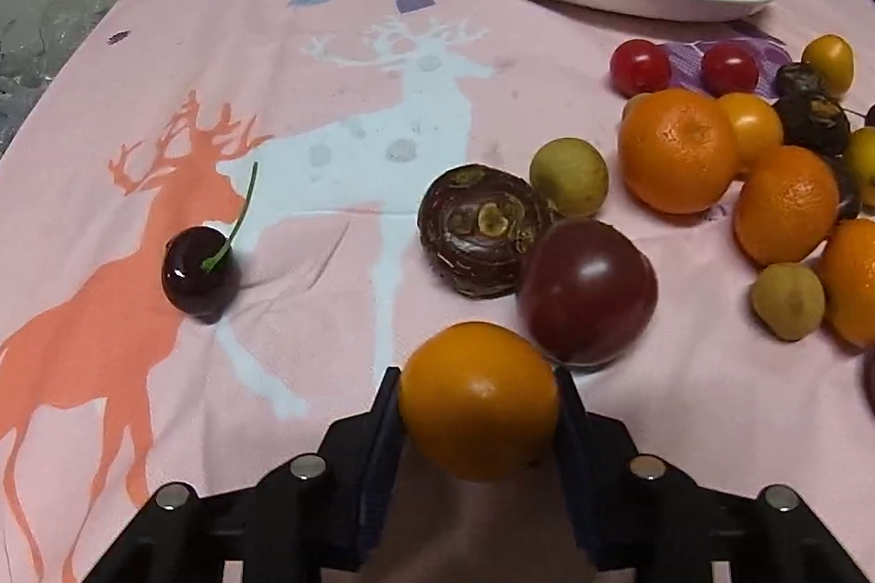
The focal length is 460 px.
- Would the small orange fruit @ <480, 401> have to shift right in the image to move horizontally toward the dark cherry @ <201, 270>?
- no
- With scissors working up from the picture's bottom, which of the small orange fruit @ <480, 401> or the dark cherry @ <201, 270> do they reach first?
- the small orange fruit
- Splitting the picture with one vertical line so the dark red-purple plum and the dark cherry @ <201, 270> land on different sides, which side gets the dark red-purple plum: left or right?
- right
